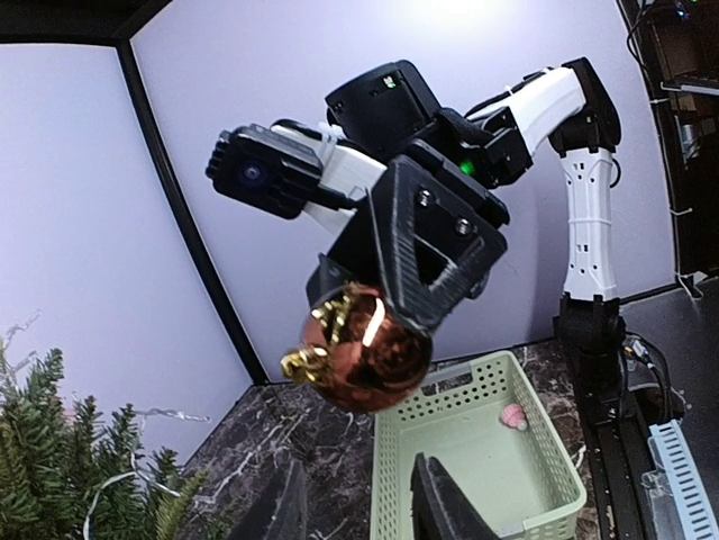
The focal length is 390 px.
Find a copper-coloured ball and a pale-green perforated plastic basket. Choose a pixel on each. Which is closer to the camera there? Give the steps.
Copper-coloured ball: at (365, 362), depth ≈ 11.5 cm
Pale-green perforated plastic basket: at (518, 477), depth ≈ 39.5 cm
Comparison: 11.5 < 39.5
Closer to the camera: copper-coloured ball
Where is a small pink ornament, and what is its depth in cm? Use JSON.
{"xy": [512, 415], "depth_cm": 47.8}
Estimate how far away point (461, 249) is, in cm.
16.2
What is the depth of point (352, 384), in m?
0.115
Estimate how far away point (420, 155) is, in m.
0.178
